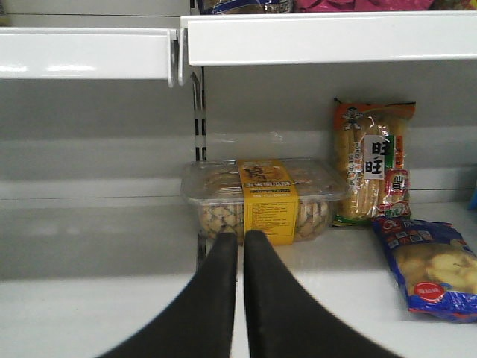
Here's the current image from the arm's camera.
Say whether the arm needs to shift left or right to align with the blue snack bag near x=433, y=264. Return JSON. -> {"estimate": "right"}
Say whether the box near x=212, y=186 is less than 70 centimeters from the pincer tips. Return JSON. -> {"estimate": true}
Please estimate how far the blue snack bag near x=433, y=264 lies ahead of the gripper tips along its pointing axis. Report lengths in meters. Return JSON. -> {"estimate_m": 0.262}
